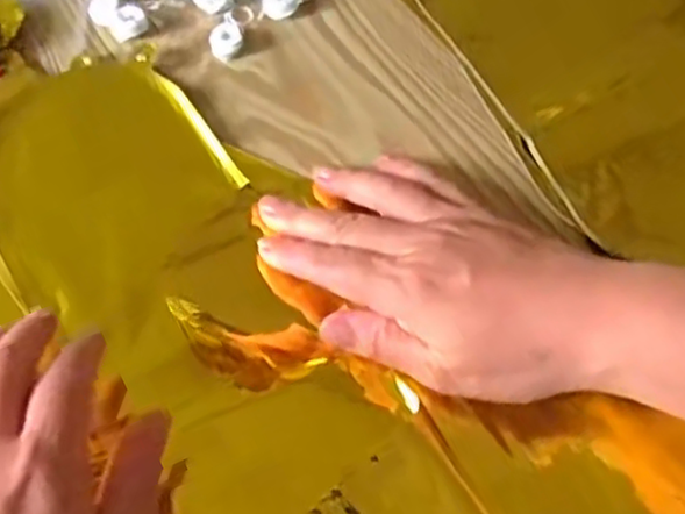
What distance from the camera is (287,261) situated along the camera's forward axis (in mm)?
364

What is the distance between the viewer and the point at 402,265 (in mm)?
332

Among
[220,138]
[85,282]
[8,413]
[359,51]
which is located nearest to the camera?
[8,413]

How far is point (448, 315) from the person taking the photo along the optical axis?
0.321m

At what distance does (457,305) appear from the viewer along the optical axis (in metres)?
0.320

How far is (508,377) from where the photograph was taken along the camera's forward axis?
315 mm

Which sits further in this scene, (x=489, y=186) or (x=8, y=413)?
(x=489, y=186)

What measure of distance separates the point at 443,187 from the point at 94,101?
7.46 inches

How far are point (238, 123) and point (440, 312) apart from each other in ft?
0.537

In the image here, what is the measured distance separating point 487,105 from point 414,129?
0.138 ft

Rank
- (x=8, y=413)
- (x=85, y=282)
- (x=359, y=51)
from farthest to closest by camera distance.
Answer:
(x=359, y=51) > (x=85, y=282) > (x=8, y=413)

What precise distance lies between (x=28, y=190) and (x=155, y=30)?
125mm

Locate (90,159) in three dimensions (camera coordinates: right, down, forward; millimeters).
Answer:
(-128, -50, 403)

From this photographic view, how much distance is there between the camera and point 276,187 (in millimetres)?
401

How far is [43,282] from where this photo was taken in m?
0.369

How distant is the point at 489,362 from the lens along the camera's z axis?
0.316m

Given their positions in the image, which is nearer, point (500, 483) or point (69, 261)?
point (500, 483)

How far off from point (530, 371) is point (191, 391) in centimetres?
14.1

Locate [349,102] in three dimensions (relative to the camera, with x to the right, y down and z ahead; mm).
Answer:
(3, -82, 437)

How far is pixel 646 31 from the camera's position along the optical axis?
0.459 metres

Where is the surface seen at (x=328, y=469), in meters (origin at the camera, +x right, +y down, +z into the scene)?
(-0.006, 0.087, 0.333)

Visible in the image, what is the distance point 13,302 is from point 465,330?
0.205 m

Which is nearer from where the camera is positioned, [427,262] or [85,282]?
[427,262]
